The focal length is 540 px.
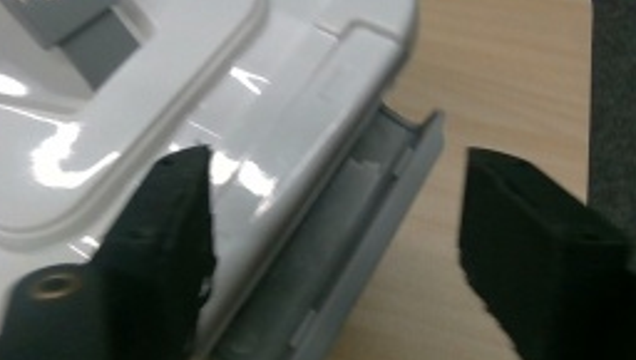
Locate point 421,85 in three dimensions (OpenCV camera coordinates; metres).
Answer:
(0.056, -0.052, 0.295)

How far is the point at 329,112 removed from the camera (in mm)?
139

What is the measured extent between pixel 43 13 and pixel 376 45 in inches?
3.68

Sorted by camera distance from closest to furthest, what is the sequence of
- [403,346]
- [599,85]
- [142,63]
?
[142,63] < [403,346] < [599,85]

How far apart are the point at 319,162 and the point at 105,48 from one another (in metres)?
0.082

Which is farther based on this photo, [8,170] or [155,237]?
[8,170]

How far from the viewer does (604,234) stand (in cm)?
7.0

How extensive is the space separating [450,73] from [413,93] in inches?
1.00

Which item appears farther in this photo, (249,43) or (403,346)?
(403,346)

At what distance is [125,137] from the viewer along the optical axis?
15.8 centimetres

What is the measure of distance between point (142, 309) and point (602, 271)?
58 millimetres

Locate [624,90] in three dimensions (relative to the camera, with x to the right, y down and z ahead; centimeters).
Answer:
(60.3, -17.7, 108.3)

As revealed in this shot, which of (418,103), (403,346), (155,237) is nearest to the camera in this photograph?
(155,237)

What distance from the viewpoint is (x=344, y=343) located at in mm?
234

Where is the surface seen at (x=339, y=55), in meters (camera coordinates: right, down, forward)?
(0.006, -0.034, 0.147)

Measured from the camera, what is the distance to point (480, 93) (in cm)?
29.2

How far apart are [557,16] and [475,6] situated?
0.046 m

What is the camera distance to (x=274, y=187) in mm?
121

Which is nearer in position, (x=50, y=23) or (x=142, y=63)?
(x=50, y=23)

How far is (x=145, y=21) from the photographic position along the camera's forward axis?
0.174m

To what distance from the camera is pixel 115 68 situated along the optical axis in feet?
0.547

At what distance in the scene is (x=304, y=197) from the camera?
0.133 m

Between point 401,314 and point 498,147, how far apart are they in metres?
0.100
